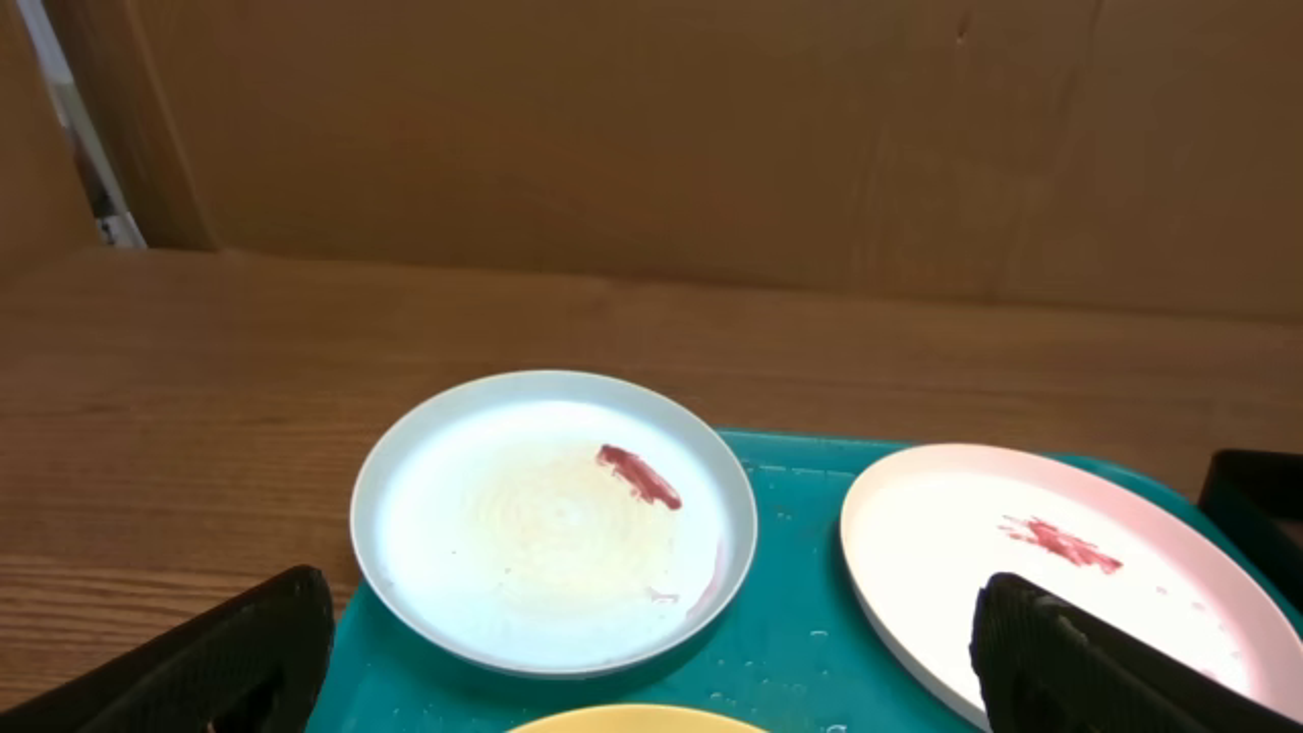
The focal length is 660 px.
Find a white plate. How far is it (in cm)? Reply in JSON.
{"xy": [554, 501], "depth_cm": 32.9}
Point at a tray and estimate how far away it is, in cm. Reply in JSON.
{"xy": [788, 668], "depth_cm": 26.8}
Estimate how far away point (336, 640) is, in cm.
25.7
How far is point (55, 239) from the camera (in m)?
0.586
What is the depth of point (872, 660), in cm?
27.4
